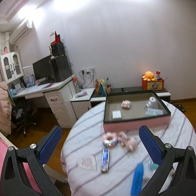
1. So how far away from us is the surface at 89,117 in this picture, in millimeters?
Depth: 462mm.
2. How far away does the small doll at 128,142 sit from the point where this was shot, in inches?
Close to 10.2in.
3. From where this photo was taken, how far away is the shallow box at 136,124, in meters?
The camera is 0.319m from the shallow box at 136,124.
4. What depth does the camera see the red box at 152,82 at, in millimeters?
The camera is 1156mm from the red box at 152,82.
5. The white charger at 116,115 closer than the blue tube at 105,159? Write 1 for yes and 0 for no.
0
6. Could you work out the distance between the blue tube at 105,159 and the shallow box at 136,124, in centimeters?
I'd say 17.4cm.
